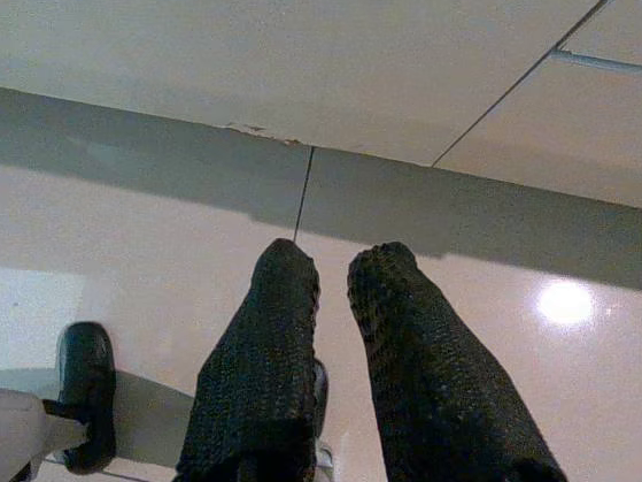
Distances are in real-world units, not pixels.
The direct distance between point column 388, row 261 and point column 561, row 304 works out to 68.2 cm.
Point column 511, row 7 has a depth from the camera of 28.4 cm.
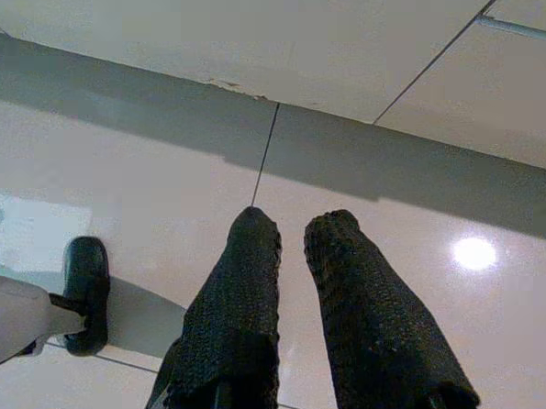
The direct distance between point column 536, row 291 and point column 508, row 359 works out to 12.9 cm.
Point column 508, row 359 has a depth from the camera of 64.5 cm.
